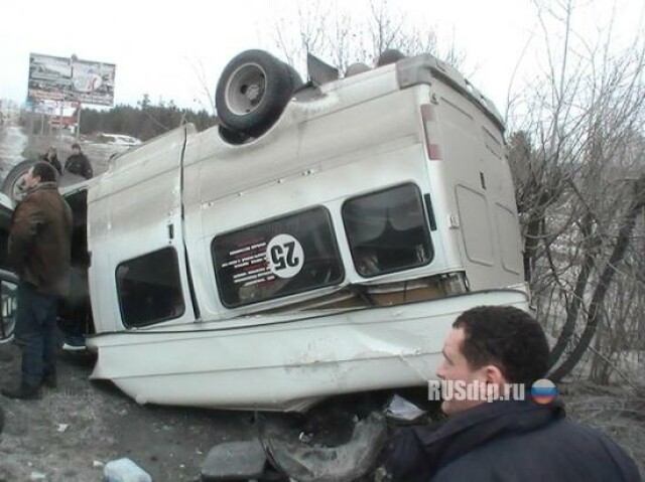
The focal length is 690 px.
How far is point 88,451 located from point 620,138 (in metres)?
5.83

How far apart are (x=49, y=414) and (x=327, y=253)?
87.7 inches

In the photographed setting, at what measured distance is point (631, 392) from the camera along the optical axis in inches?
256

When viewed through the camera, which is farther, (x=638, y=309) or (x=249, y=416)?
(x=638, y=309)

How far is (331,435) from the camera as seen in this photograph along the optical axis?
4316 millimetres

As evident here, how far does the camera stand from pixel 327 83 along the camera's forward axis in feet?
14.8

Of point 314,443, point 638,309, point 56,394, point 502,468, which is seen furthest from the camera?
point 638,309

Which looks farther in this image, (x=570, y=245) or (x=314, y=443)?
(x=570, y=245)

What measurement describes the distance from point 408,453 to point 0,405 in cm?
377

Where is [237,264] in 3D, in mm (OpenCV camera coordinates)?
(-560, 152, 4547)

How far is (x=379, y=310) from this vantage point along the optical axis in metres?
4.06

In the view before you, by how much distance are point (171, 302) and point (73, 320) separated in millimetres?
1666

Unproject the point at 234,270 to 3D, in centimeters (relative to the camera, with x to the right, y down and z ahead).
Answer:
(-58, 19, 456)

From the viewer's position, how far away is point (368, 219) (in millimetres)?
4164

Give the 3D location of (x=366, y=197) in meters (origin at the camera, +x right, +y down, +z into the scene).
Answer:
(0.26, -0.26, 4.15)

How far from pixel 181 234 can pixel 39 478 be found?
1752 millimetres

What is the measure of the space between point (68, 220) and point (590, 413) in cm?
439

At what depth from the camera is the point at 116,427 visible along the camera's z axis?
4.78 m

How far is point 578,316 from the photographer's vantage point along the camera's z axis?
288 inches

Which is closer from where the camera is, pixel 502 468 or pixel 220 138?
pixel 502 468

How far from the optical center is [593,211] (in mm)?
6922

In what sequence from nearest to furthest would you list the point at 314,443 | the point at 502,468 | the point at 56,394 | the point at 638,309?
the point at 502,468, the point at 314,443, the point at 56,394, the point at 638,309

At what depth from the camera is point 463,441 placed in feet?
4.84
